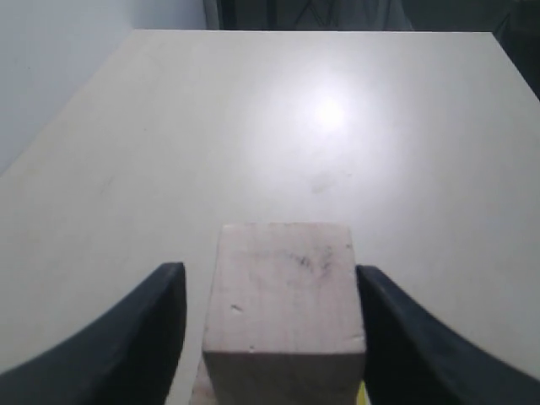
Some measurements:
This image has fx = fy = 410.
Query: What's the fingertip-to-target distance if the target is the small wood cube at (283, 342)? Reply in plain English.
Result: Roughly 24 mm.
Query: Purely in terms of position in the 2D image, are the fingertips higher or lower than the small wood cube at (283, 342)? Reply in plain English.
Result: The fingertips are higher in the 2D image.
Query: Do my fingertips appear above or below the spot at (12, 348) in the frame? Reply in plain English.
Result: The fingertips appear above the spot at (12, 348) in the frame.
